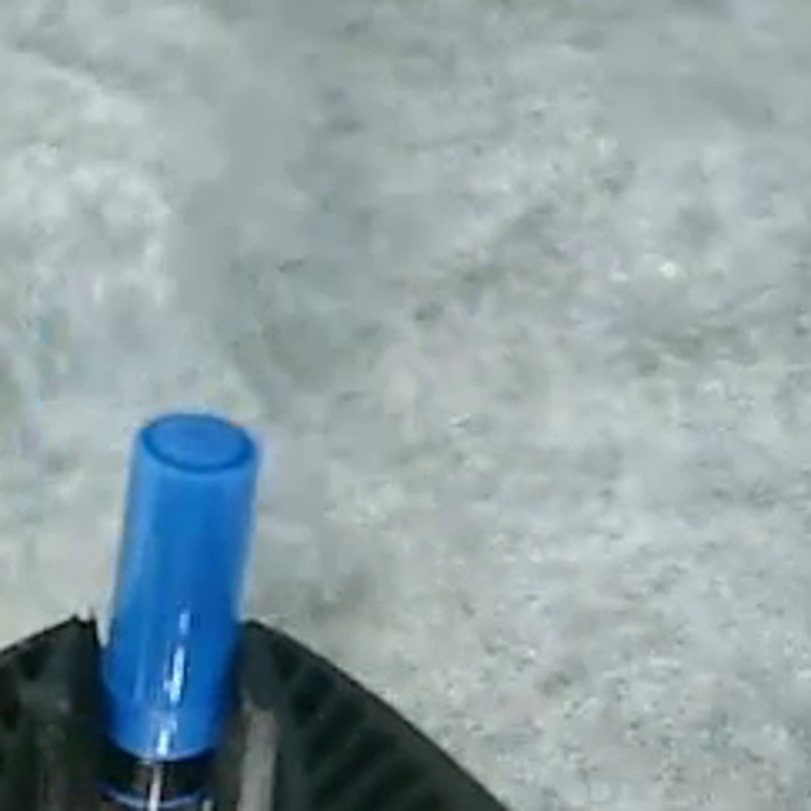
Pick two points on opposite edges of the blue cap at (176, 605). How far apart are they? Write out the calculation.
True span ≈ 2.9 cm
Opposite edges: (155, 763), (202, 416)
Span in pixels = √((202 - 155)² + (763 - 416)²) = 350 px
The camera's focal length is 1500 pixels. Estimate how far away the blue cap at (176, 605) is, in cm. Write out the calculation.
Distance from the camera = focal length · true span / span in pixels = 1500 · 2.9 / 350 = 12.4 cm
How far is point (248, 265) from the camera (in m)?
0.193
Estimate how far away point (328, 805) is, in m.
0.108
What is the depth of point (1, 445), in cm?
20.3
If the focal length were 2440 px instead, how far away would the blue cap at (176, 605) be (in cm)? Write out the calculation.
Distance from the camera = focal length · true span / span in pixels = 2440 · 2.9 / 350 = 20.2 cm
